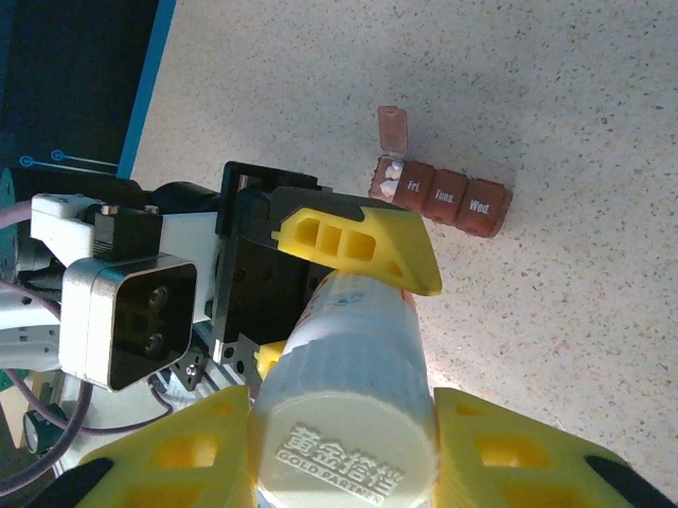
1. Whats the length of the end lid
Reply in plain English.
Probably 0.041m.
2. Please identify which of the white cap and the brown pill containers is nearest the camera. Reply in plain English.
The nearer one is the white cap.
